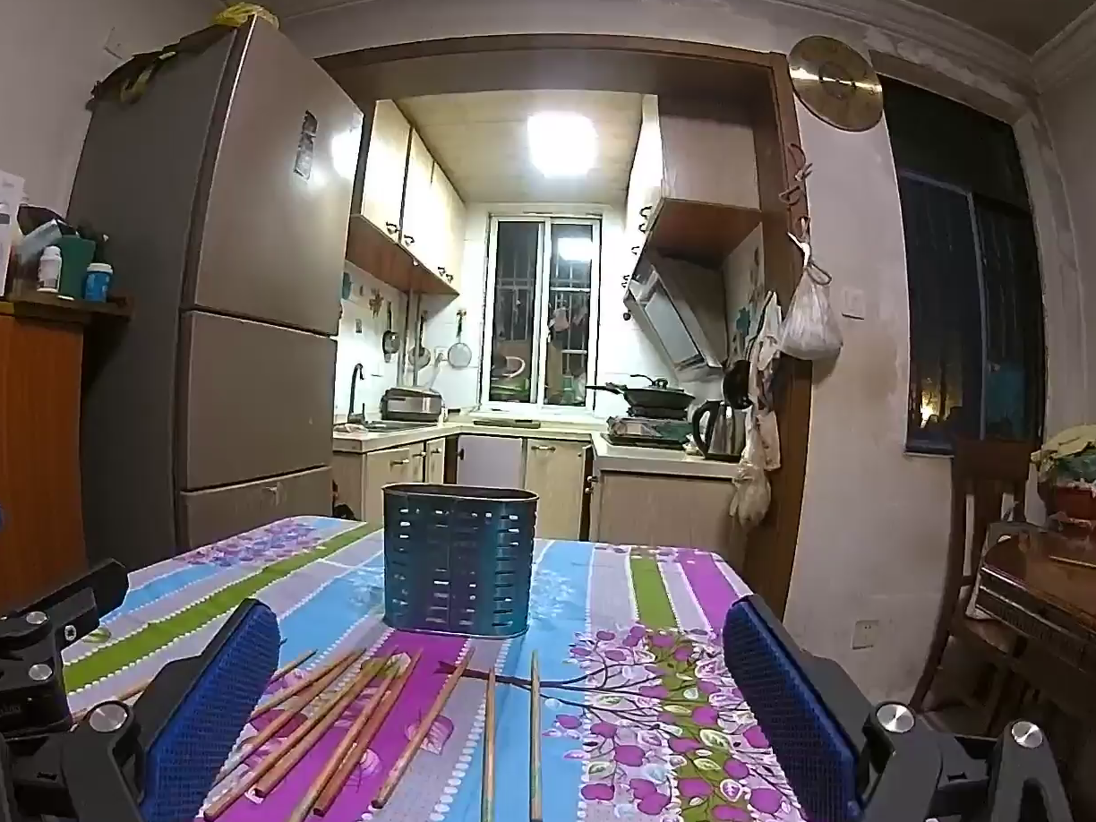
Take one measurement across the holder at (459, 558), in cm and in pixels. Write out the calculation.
Real span ≈ 14.7 cm
Edge pixels: (383, 556), (532, 567)
Span in pixels = sqrt((532 - 383)^2 + (567 - 556)^2) = 149 px
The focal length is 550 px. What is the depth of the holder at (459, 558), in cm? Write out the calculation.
Depth = focal length * real span / span in pixels = 550 * 14.7 / 149 = 54.3 cm
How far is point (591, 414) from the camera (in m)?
3.704
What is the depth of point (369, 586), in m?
0.632
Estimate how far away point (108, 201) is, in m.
0.998
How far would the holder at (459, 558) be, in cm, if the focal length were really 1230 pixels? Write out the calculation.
Depth = focal length * real span / span in pixels = 1230 * 14.7 / 149 = 121.3 cm
